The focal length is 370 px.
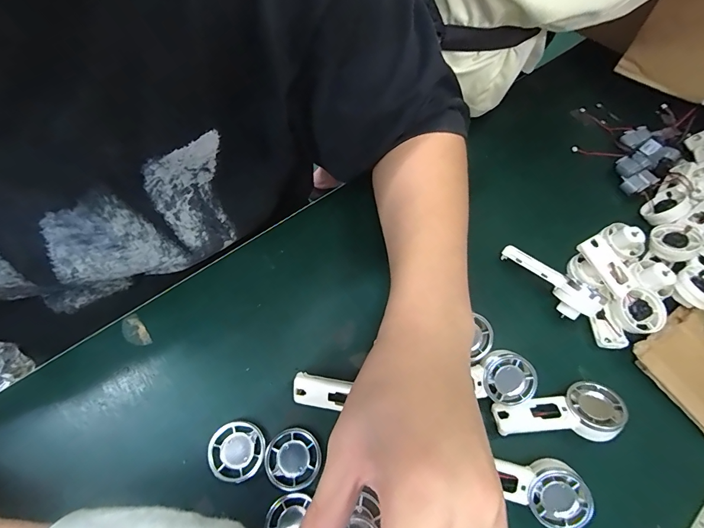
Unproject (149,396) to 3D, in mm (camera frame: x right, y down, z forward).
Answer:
(-155, 102, 287)

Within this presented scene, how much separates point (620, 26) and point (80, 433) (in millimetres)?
708

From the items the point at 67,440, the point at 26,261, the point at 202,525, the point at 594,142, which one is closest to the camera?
the point at 202,525

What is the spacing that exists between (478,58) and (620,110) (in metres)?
0.227

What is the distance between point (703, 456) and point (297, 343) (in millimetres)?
342

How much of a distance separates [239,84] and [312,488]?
0.893ft

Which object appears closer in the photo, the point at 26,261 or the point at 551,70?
the point at 26,261

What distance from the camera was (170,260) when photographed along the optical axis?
0.285m

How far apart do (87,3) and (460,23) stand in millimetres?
298

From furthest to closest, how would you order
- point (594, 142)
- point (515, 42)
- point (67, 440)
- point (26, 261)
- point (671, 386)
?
point (594, 142) → point (515, 42) → point (671, 386) → point (67, 440) → point (26, 261)

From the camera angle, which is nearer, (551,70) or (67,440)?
(67,440)

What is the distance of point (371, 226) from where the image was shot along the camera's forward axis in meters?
0.345

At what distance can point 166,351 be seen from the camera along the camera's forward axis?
303mm

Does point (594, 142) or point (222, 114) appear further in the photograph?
point (594, 142)

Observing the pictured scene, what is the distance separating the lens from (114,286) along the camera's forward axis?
1.126 feet

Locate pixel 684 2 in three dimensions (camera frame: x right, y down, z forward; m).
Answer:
(0.345, -0.272, 0.389)

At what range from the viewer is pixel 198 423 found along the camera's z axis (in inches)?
11.08

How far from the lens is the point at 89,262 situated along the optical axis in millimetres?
252

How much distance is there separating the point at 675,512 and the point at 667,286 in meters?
0.181

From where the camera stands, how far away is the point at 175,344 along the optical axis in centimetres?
30.7

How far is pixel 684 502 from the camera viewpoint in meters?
0.284

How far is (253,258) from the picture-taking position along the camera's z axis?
1.126 ft

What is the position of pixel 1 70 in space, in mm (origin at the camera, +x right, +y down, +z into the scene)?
(-156, -86, 167)
